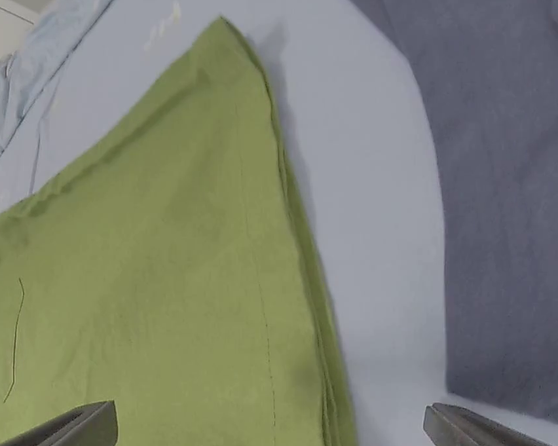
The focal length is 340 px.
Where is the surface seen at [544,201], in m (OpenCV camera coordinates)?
(0.073, -0.007, 0.080)

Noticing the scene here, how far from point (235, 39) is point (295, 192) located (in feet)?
0.31

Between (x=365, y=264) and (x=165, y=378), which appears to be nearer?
(x=365, y=264)

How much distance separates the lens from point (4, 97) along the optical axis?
0.74m

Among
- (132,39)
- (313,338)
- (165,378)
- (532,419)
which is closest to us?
(532,419)

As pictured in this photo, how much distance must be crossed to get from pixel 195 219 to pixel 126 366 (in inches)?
3.45

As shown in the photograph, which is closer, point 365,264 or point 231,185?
point 365,264

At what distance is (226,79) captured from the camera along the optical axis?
0.567 ft

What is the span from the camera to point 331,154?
0.14m

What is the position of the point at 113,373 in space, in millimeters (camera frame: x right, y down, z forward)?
(-92, 83, 165)

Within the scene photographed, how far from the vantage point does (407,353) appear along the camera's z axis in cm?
9.9

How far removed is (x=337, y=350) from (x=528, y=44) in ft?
0.40

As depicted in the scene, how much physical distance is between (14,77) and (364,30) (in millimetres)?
934

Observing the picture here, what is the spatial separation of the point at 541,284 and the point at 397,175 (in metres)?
0.06

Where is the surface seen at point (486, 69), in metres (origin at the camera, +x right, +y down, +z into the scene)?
(0.070, -0.053, 0.100)

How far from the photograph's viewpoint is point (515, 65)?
93 mm

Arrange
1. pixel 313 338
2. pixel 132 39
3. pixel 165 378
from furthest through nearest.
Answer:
pixel 132 39, pixel 165 378, pixel 313 338

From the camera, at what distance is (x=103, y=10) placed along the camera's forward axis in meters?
0.43

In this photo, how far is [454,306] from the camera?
0.09m

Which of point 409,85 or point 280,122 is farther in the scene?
point 280,122

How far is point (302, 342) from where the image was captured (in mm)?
113

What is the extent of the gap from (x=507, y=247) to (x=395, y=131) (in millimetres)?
59

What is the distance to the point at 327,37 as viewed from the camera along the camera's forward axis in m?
0.15
